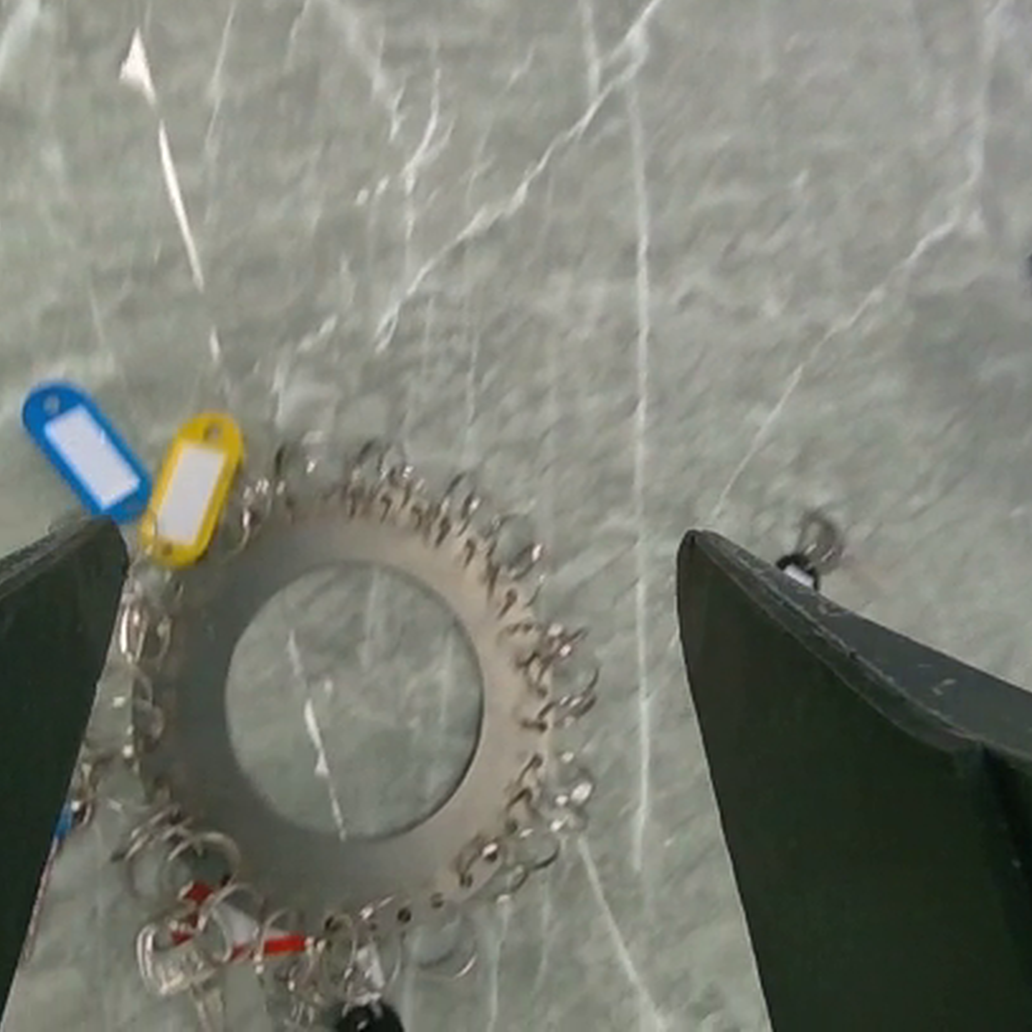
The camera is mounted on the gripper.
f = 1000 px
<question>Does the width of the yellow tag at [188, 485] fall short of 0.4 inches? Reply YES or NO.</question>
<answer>NO.</answer>
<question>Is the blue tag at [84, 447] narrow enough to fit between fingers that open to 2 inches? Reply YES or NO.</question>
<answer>YES.</answer>
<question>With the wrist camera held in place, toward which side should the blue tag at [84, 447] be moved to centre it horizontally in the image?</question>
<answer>Right.</answer>
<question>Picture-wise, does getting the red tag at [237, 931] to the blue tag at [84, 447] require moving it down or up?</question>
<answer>Up.</answer>
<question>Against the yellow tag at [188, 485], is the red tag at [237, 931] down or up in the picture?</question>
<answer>Down.</answer>
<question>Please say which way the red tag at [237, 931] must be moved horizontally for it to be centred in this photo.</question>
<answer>Right.</answer>
